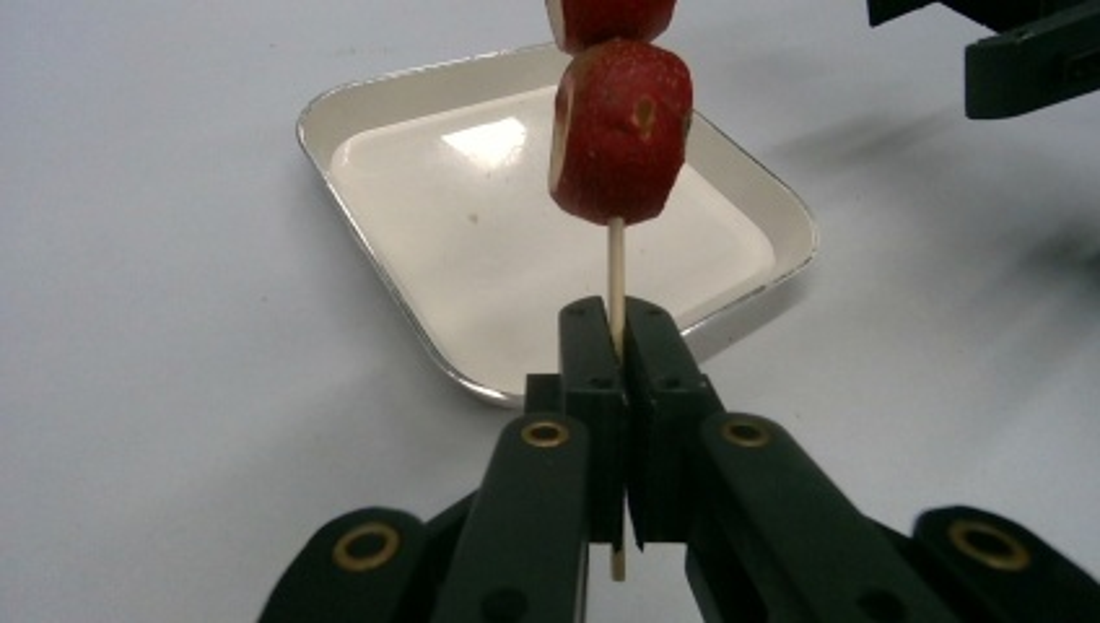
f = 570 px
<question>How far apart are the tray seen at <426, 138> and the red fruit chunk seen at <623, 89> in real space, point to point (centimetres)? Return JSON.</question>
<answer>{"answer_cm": 16.7}</answer>
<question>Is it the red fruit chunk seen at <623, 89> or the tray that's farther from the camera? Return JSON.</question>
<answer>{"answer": "tray"}</answer>
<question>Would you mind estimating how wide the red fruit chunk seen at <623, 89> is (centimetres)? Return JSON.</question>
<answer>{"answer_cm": 1.8}</answer>
